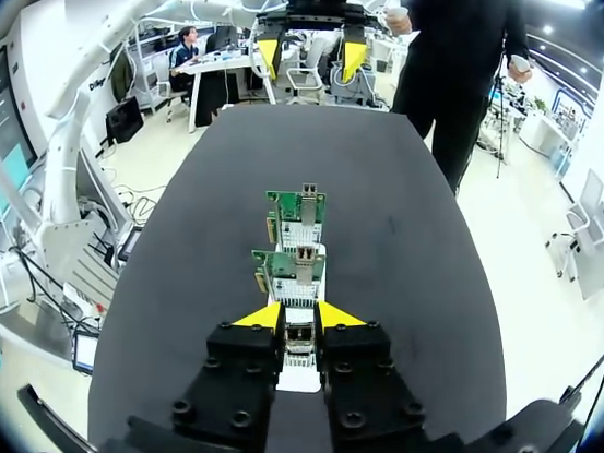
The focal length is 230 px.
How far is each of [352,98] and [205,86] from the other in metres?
1.645

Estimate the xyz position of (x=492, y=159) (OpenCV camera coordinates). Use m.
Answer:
(2.309, -0.798, 2.015)

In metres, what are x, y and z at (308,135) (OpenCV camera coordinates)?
(0.017, -0.246, 0.595)

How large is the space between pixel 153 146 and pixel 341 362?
9.310 feet

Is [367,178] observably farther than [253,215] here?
Yes

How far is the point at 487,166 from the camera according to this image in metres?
1.915

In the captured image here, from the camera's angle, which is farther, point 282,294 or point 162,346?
point 162,346

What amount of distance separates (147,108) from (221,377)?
4.253 metres

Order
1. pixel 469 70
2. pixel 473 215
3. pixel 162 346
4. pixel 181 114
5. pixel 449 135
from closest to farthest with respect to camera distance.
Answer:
pixel 162 346 → pixel 469 70 → pixel 449 135 → pixel 473 215 → pixel 181 114

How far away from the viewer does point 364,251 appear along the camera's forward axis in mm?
367

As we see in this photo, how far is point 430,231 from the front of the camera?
1.270 feet

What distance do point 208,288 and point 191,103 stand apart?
2.492 m

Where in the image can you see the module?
[299,341]

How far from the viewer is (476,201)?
1560 millimetres

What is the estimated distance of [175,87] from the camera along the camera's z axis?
2.239 m

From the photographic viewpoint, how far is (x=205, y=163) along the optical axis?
0.532m

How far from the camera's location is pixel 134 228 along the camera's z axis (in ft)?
2.980

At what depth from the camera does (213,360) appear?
7.0cm
